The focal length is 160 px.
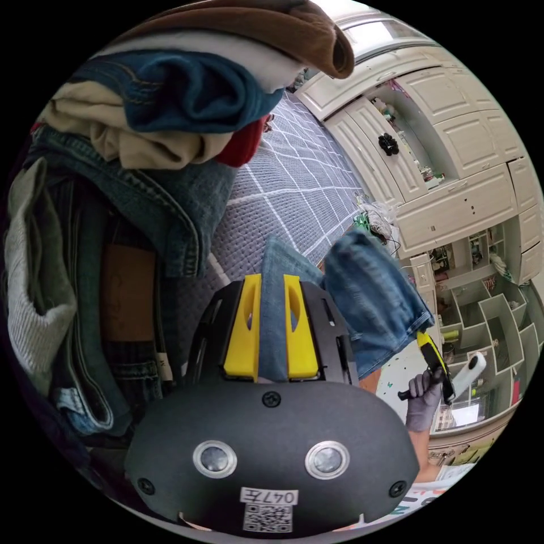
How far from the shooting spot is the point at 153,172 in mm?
114

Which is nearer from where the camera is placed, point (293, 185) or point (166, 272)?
point (166, 272)

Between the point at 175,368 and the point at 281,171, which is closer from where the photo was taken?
the point at 175,368

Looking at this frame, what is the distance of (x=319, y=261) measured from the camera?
566 millimetres

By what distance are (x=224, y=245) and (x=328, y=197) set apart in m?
0.80

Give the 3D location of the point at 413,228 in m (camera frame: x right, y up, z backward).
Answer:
(1.762, 0.618, -1.480)

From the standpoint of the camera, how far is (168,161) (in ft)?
0.26

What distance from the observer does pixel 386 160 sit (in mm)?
1324

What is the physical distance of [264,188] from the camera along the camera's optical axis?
47.8 cm

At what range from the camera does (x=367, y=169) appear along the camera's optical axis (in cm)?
152.2

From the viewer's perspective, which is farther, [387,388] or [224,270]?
[387,388]

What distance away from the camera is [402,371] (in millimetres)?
1577

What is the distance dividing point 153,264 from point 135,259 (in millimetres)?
30

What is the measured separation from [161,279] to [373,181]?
230.5cm

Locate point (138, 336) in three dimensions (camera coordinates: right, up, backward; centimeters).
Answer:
(-18.4, -8.0, -16.1)

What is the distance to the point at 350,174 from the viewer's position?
5.024 ft

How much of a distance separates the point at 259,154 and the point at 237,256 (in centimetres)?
47.0

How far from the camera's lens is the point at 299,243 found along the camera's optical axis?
1.706ft

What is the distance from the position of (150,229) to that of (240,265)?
206mm

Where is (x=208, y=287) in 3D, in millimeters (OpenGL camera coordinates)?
(-122, -19, -282)

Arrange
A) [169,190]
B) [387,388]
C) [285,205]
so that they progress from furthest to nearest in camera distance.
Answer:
[387,388]
[285,205]
[169,190]

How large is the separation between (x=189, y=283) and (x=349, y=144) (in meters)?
2.38

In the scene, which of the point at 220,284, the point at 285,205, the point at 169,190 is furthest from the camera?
the point at 285,205
